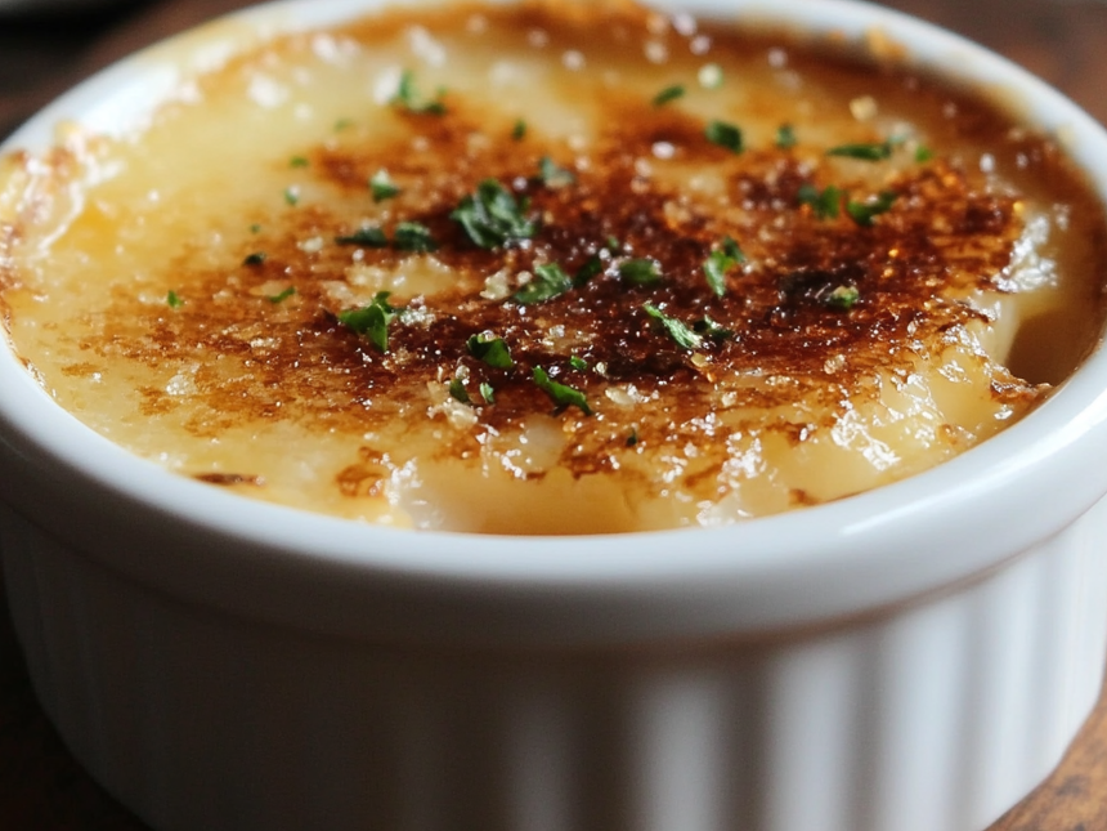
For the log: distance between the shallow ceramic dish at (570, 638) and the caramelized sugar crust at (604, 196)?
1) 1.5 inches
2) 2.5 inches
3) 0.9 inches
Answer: 2
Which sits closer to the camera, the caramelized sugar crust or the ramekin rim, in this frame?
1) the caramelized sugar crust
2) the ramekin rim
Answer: 2
